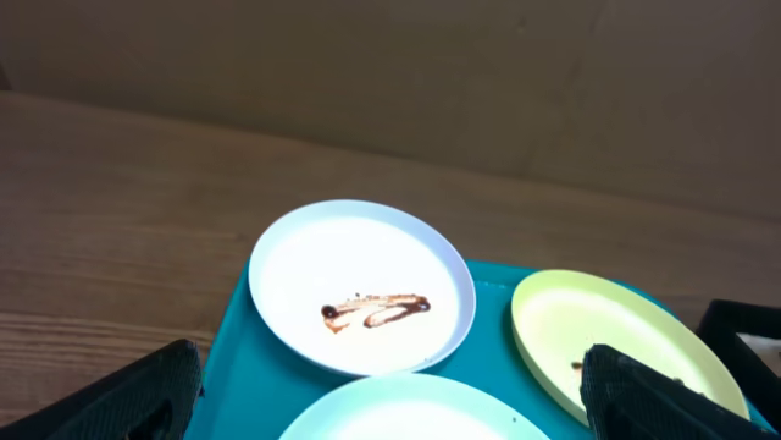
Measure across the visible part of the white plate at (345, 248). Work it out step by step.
True size ≈ 18.3 cm
Edge pixels: (250, 287), (474, 287)
Size in the image = 474 - 250 = 224 px
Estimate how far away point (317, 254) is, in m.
0.353
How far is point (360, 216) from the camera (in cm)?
38.8
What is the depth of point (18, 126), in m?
0.465
